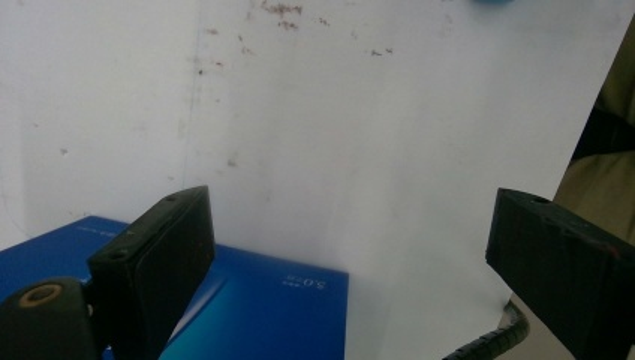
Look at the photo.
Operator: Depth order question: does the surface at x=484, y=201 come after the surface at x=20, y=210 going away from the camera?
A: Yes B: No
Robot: B: No
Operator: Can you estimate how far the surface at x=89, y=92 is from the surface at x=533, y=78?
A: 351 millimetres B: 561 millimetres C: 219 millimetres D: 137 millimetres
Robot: A: 351 millimetres
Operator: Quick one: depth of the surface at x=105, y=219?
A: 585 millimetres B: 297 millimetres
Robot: B: 297 millimetres
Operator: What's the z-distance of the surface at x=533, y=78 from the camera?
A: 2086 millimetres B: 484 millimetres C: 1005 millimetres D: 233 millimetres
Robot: D: 233 millimetres
